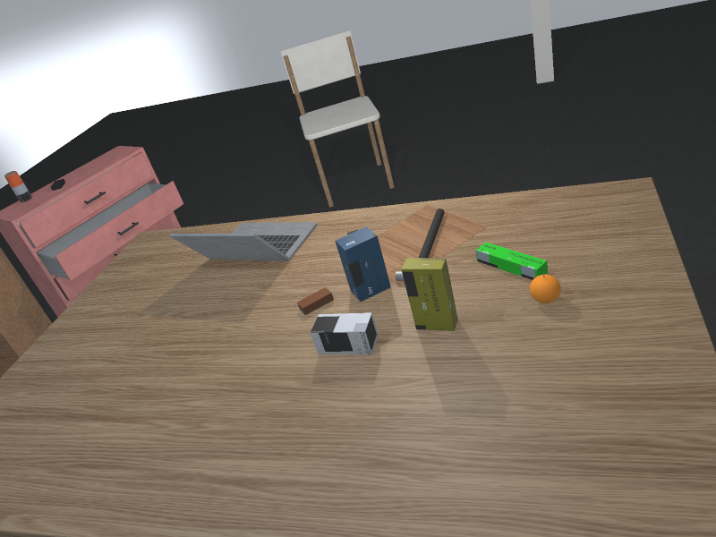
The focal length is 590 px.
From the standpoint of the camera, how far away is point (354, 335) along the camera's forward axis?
132.1 centimetres

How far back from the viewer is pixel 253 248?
5.654ft

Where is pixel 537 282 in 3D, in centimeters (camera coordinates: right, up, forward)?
(40.3, -3.1, 131.9)

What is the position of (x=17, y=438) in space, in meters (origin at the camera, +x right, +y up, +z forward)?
(-0.815, -0.408, 1.406)

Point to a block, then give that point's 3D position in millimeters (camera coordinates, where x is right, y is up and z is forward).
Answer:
(315, 301), at (-111, -85, 1532)

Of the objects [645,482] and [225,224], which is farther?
[225,224]

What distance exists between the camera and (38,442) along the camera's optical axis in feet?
4.52

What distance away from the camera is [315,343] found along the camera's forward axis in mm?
1368

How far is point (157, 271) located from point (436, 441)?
1205 millimetres

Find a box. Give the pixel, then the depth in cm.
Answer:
(363, 263), 147.3 cm

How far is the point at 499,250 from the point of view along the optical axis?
149.5cm

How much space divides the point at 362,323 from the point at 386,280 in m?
0.22

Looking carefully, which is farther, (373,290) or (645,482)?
(373,290)

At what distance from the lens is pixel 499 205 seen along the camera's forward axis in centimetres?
174.9

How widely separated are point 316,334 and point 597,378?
60.1 centimetres

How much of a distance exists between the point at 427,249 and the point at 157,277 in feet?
2.94

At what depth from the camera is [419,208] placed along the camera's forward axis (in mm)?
1851

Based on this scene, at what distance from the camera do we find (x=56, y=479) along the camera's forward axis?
1263 mm
